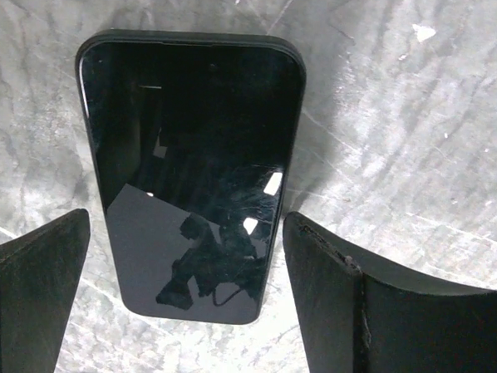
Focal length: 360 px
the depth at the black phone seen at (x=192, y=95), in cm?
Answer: Estimated at 11.6cm.
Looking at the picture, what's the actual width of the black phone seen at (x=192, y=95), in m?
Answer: It's about 0.071m across.
